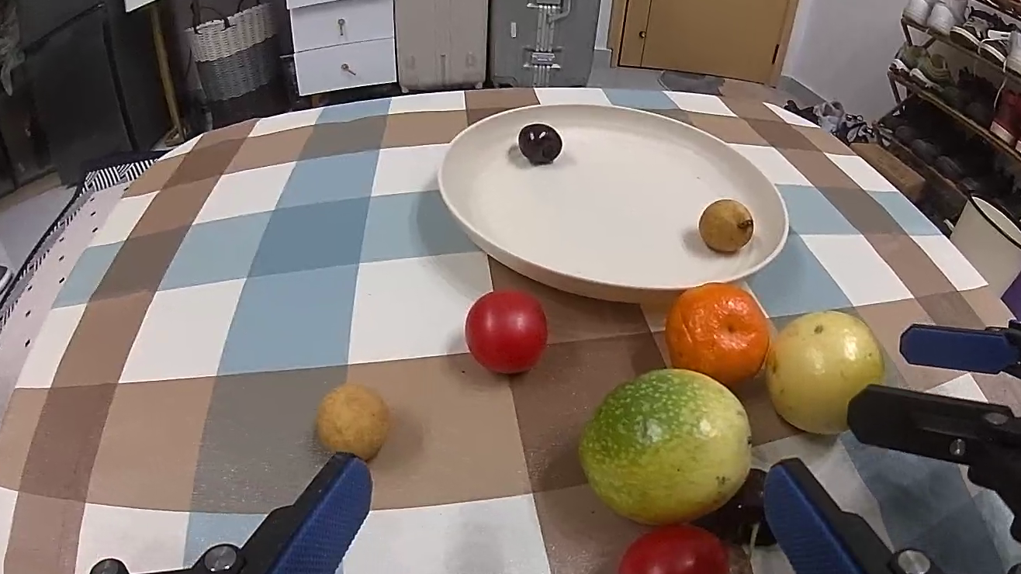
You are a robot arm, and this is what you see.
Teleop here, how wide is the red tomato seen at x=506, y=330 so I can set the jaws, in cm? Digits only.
3.0
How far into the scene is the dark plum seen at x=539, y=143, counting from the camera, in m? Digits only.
0.281
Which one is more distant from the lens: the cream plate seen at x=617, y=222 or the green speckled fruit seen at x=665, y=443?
cream plate
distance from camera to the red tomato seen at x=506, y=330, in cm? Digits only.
16.9
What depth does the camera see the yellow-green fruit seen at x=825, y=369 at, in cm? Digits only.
14.7
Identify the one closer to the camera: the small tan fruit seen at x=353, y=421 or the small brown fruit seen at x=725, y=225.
small tan fruit
